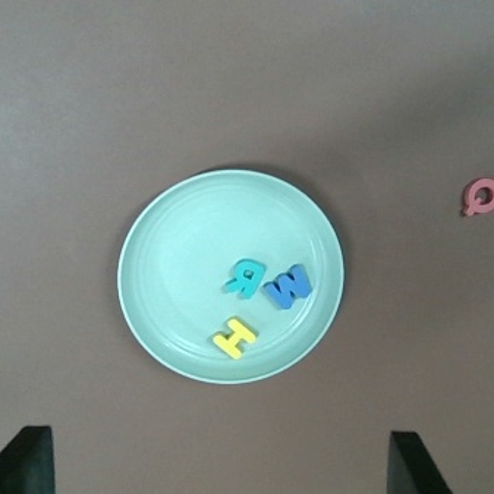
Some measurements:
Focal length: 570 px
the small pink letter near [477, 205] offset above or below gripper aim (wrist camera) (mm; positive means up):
+67
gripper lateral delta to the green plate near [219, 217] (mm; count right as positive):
-25
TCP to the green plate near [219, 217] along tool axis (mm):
348
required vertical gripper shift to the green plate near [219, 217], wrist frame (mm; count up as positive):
+56
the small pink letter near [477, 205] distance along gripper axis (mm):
374
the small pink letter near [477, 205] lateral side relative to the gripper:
right
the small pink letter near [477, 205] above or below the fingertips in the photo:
above
